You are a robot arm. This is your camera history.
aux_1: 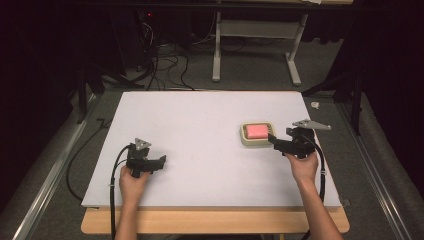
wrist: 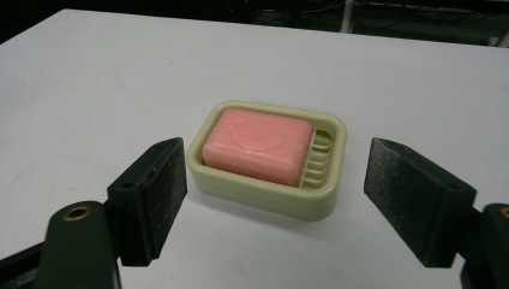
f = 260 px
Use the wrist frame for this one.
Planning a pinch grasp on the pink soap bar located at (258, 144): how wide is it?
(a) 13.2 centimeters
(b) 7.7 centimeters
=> b
